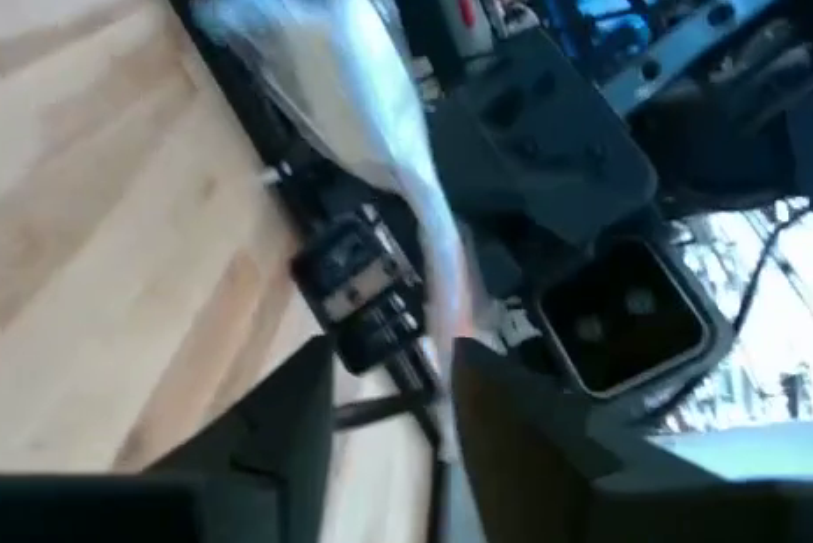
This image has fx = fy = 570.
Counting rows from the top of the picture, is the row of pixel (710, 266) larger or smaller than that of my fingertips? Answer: smaller
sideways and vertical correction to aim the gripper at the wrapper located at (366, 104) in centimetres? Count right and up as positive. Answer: -0.6, 4.6
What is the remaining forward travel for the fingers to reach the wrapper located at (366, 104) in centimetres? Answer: 1.4
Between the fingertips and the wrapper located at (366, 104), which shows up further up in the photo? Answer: the wrapper located at (366, 104)
